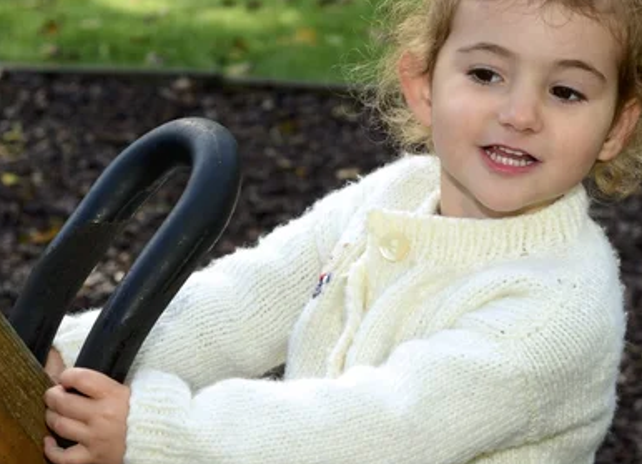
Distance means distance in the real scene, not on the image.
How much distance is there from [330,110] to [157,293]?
4514mm

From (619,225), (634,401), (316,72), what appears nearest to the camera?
(634,401)

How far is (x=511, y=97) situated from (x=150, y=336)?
2.05ft

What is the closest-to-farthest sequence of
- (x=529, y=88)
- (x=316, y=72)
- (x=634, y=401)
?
1. (x=529, y=88)
2. (x=634, y=401)
3. (x=316, y=72)

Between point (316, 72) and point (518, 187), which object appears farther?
point (316, 72)

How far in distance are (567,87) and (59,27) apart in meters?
4.97

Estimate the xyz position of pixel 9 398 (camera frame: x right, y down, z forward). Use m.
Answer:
(-0.33, 0.17, 1.79)

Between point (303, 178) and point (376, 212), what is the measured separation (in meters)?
3.37

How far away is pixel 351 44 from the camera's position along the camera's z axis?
22.2 ft

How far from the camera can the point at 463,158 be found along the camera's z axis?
229 cm

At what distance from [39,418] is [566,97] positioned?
86 cm

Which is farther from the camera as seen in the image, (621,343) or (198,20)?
(198,20)

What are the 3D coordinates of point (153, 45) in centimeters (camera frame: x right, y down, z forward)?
(-67, -75, 681)

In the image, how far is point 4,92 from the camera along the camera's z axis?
633cm

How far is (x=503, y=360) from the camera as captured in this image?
2.08 m

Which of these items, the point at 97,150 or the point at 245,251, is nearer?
the point at 245,251

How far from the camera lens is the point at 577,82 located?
2241 mm

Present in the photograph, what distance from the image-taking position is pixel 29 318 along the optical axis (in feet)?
6.83

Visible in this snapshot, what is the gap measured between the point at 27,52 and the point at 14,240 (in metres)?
1.68

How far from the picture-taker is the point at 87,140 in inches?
235

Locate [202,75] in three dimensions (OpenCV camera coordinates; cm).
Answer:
(-45, -60, 646)

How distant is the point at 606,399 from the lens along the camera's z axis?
226cm

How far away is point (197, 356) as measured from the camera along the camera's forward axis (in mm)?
2423
